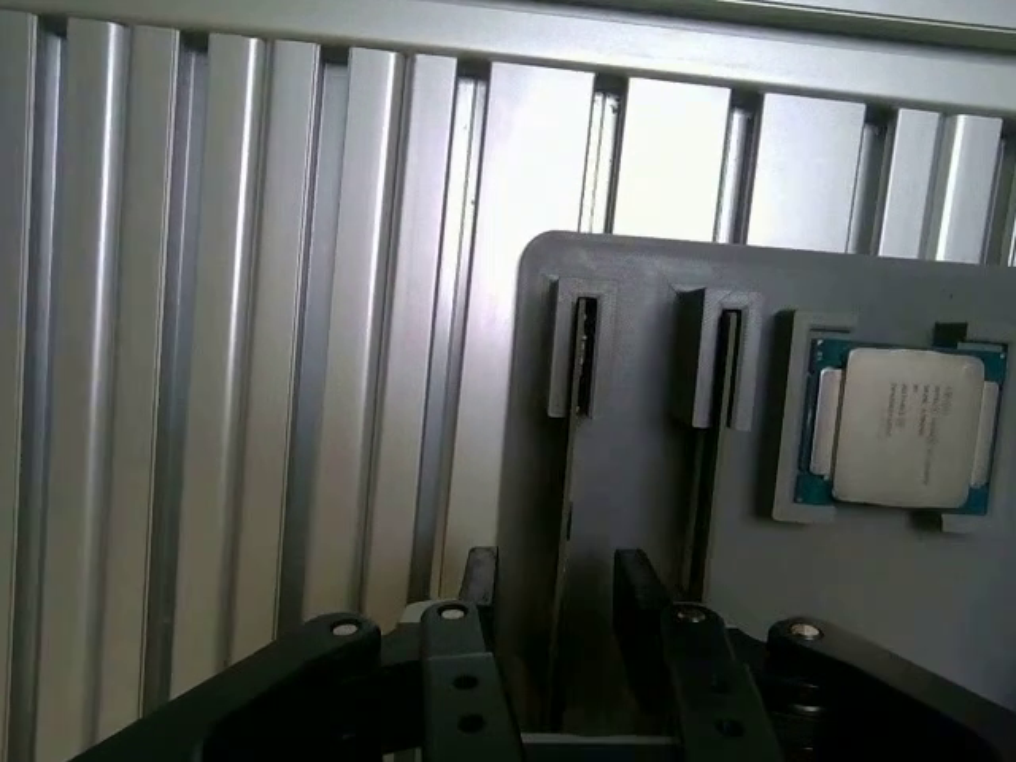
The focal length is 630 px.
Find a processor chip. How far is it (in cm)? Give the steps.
Location: (912, 400)
Edge pixels: (898, 507), (917, 351)
Apparent span = sqrt((917 - 898)^2 + (507 - 351)^2) = 157 px
Real span ≈ 4.2 cm
Distance from the camera = focal length * real span / apparent span = 630 * 4.2 / 157 = 16.9 cm
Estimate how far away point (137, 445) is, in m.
0.186
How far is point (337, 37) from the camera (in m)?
0.178
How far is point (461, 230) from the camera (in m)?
0.185
